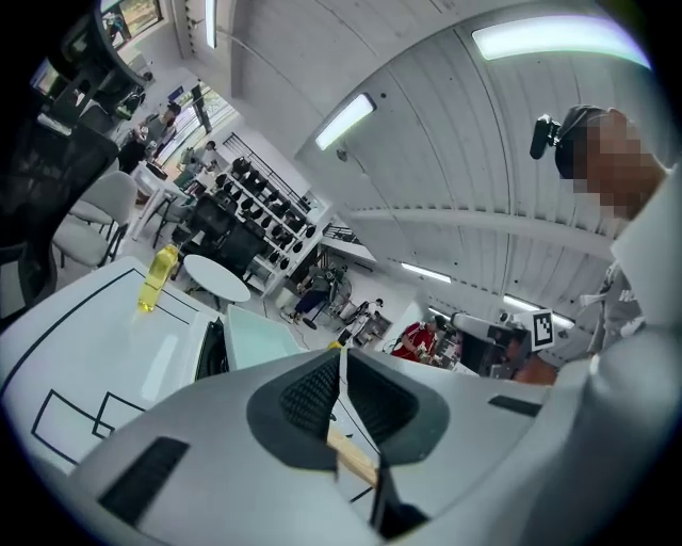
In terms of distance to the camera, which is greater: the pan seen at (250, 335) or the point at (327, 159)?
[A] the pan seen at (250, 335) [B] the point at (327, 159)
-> B
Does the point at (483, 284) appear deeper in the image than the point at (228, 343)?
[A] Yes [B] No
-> A
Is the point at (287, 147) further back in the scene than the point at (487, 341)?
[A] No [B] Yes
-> B
